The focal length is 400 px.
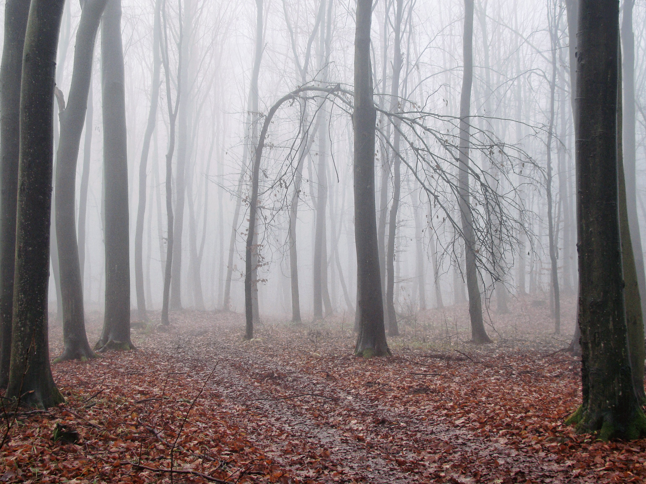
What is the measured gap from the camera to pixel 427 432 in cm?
403

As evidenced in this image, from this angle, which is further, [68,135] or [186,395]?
[68,135]

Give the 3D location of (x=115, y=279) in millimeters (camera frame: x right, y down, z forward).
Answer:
(-4819, 870, 9433)

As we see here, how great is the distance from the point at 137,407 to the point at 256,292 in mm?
12763

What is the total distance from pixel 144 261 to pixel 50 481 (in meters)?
60.6

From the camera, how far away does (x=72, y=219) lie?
861 centimetres

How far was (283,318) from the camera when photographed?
21684 millimetres

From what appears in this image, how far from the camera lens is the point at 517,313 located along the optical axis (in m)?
17.6

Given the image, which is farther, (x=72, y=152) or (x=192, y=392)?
(x=72, y=152)

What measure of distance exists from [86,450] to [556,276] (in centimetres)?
1300

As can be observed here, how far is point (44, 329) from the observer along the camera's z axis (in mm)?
4304

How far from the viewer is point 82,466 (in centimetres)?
301

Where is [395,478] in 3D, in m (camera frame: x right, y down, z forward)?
(0.57, 1.86, 3.13)

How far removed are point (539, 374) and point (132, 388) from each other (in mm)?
6097

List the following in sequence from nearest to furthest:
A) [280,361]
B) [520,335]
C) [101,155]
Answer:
1. [280,361]
2. [520,335]
3. [101,155]

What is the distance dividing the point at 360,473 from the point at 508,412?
81.8 inches

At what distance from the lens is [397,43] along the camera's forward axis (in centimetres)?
1196

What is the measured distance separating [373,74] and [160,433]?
13.1 metres

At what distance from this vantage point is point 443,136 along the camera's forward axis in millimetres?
7838

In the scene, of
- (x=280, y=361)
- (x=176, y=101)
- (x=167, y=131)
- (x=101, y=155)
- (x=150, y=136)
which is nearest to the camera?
(x=280, y=361)

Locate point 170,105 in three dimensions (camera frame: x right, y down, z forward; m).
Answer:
(-5.85, -5.26, 15.51)

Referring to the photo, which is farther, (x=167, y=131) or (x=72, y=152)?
(x=167, y=131)

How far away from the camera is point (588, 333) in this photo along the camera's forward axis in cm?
343
